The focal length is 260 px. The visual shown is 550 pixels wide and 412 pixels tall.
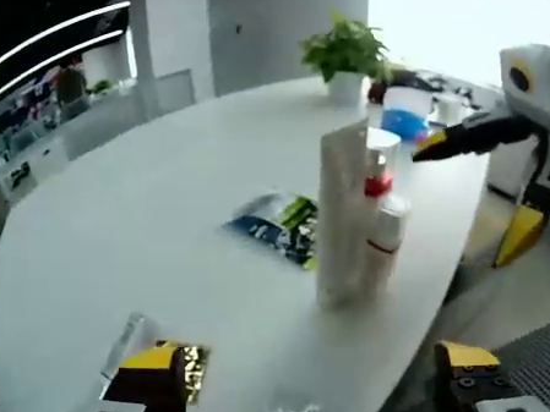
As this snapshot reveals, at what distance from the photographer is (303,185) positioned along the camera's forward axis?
0.453 m

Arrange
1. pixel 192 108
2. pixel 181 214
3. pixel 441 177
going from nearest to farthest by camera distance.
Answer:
pixel 181 214 < pixel 441 177 < pixel 192 108

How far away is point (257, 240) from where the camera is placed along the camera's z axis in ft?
1.145

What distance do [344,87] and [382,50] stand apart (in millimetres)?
224

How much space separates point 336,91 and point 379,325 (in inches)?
35.50

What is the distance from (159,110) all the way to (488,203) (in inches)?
101.56

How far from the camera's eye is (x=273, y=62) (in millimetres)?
2640

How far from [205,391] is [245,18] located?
3323 mm

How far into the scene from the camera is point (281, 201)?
16.31 inches

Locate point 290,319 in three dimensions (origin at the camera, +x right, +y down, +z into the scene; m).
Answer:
(0.015, 0.116, 0.248)

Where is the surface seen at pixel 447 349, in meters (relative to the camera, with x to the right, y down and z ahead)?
(0.076, 0.062, 0.083)

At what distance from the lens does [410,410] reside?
0.159 m

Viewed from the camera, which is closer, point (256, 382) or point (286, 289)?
point (256, 382)

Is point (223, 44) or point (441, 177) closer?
point (441, 177)

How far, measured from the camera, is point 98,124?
95.3 cm

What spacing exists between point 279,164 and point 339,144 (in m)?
0.375

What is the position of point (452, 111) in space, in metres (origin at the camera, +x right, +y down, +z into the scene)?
(0.695, -0.409, 0.820)

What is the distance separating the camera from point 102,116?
95.3 cm

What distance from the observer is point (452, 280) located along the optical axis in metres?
0.265

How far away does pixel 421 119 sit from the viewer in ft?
1.884

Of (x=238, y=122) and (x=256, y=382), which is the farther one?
(x=238, y=122)

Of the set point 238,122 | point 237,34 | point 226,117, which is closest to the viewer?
point 238,122

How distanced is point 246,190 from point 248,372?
1.016 feet
